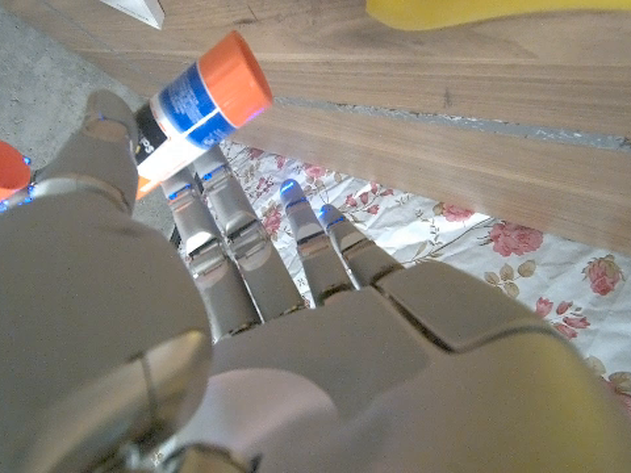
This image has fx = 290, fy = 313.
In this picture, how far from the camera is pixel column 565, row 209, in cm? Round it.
35 cm.
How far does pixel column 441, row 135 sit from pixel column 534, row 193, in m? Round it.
0.13 m.
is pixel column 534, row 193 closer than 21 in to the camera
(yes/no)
Yes.
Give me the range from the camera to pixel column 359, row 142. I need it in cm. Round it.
40 cm.
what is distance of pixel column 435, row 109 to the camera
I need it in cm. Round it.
27 cm.
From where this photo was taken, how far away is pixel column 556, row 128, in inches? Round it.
9 in.
